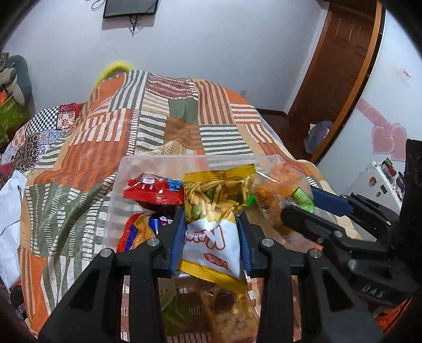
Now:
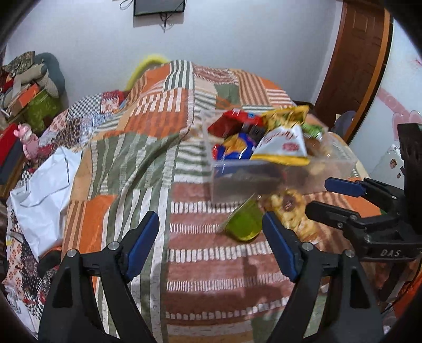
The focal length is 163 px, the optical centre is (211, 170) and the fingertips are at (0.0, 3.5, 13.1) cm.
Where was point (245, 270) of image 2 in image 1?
out of view
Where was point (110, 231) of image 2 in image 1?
[49, 295]
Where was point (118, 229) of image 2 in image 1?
[56, 294]
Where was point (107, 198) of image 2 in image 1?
[40, 260]
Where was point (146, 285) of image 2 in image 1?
out of view
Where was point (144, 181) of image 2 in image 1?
[67, 247]
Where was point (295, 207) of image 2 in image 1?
[233, 306]
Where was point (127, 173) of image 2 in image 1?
[51, 236]
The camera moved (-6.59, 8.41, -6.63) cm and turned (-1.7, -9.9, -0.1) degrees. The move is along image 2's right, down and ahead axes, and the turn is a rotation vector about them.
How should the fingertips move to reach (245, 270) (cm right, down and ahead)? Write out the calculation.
Same point in image 1: out of view, so can't triangulate
Depth: about 15.4 cm
Right of the camera: about 3.8 cm
Down from the camera: about 11.2 cm
Offset = (right, down, depth) - fingertips = (3.8, 11.2, 15.4) - (0.0, 3.5, 13.1) = (3.8, 7.7, 2.3) cm
Between the fingers? no
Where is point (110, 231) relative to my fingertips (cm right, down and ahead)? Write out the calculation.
Same point in image 1: (49, 295)
Lens distortion: too large to triangulate
Depth: about 18.5 cm
Right of the camera: about -14.3 cm
Down from the camera: about 8.6 cm
Offset = (right, down, depth) - fingertips = (-14.3, 8.6, 18.5) - (0.0, 3.5, 13.1) = (-14.3, 5.1, 5.4) cm
Between the fingers? no
